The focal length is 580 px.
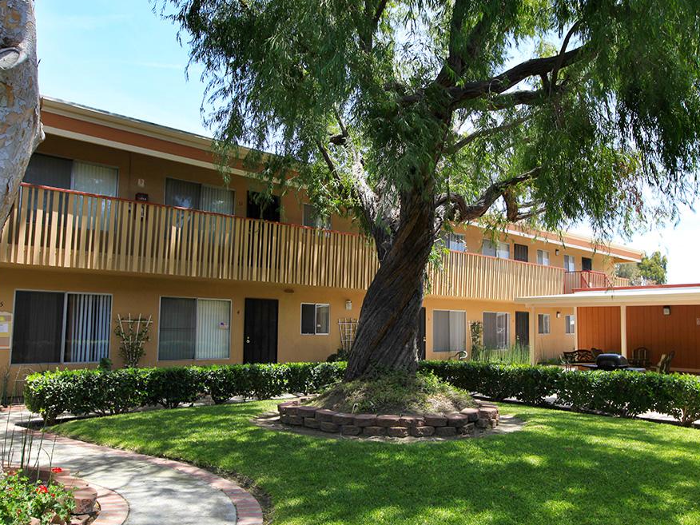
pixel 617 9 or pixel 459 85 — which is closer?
pixel 617 9

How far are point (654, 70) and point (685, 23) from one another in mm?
778

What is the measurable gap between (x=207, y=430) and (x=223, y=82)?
633 centimetres

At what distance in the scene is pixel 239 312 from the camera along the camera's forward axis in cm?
1625

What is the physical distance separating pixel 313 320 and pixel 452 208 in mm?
7893

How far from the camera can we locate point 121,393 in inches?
419

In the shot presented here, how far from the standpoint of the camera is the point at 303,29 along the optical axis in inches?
300

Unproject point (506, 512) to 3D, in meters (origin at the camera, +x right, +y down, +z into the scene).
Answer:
(1.32, 2.12, 4.79)

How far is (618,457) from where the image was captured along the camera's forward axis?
266 inches

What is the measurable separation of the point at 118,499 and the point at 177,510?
2.23 ft

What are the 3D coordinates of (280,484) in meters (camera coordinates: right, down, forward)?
(-0.70, 2.26, 5.88)

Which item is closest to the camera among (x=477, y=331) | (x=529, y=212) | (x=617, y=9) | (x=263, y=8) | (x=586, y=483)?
(x=586, y=483)

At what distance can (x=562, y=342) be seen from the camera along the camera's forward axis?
27.3 m

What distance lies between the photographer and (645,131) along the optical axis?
7.95 metres

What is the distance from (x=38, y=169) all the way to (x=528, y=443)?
458 inches

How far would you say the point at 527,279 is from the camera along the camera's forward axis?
23.3 metres

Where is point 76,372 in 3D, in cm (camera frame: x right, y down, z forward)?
(-472, 192, 1028)

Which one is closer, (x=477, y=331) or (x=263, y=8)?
(x=263, y=8)

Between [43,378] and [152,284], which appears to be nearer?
[43,378]

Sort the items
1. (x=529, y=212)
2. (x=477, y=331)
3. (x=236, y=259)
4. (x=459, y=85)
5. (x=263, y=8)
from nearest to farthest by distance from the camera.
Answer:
(x=459, y=85) < (x=263, y=8) < (x=529, y=212) < (x=236, y=259) < (x=477, y=331)

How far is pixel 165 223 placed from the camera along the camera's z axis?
13.6m

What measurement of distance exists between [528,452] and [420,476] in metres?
1.83

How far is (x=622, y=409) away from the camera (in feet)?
36.5
